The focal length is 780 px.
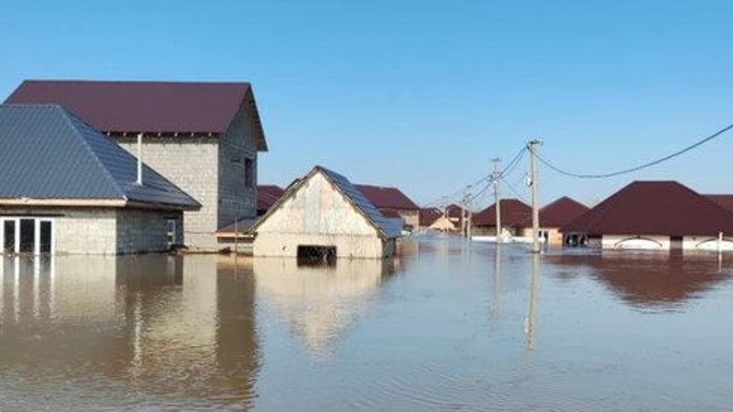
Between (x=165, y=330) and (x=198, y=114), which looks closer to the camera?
(x=165, y=330)

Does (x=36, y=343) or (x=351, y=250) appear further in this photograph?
(x=351, y=250)

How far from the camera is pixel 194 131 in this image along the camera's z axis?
126 ft

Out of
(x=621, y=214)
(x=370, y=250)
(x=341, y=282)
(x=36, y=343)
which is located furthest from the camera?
(x=621, y=214)

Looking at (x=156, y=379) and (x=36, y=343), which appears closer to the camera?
(x=156, y=379)

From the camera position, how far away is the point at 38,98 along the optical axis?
42.8 metres

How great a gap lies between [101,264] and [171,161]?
13.3 metres

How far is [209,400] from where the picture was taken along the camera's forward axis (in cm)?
769

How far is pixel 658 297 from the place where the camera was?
1941cm

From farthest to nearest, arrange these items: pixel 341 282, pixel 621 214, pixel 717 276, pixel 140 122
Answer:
pixel 621 214
pixel 140 122
pixel 717 276
pixel 341 282

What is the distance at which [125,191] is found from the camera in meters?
29.8

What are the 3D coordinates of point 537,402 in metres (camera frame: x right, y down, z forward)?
(1.74, 2.00, 7.92)

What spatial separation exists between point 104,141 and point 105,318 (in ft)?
77.0

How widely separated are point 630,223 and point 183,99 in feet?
113

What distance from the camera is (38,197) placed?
29.3 metres

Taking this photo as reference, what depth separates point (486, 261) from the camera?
3695cm

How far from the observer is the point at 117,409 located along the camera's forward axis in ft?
23.7

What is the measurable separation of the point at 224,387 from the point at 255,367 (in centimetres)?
113

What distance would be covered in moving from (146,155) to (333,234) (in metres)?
12.0

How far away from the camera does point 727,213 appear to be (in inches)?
2286

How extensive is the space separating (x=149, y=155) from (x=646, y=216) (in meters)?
37.4

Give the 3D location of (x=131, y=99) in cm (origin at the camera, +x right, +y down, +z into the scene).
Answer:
(-1247, -562, 4143)

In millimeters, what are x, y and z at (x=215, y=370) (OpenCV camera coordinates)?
(-1796, 1956, 9152)
